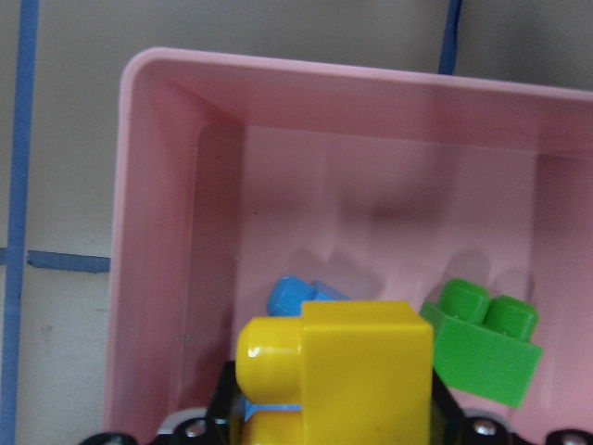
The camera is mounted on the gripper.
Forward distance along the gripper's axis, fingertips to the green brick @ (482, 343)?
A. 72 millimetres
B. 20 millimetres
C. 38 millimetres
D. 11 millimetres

A

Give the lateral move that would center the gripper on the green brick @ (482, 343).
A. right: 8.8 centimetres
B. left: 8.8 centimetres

A

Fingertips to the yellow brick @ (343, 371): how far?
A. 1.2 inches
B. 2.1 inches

A

